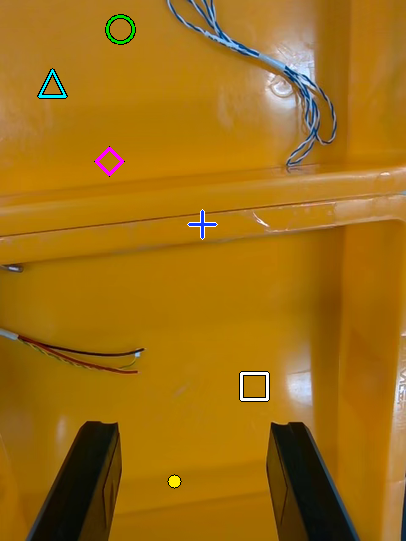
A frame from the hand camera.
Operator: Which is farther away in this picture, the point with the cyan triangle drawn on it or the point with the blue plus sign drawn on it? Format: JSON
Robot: {"value": "point with the cyan triangle drawn on it"}
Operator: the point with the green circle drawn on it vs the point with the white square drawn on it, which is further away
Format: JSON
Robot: {"value": "point with the white square drawn on it"}
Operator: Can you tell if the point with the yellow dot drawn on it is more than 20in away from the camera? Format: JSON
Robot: {"value": false}
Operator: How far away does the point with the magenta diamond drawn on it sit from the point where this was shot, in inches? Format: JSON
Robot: {"value_in": 9.1}
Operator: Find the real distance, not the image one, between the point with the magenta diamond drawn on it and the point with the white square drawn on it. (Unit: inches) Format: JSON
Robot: {"value_in": 8.5}
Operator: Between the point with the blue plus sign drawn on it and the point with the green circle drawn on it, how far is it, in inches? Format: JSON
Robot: {"value_in": 5.5}
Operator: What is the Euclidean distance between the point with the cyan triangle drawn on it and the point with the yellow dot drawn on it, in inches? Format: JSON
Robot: {"value_in": 13.6}
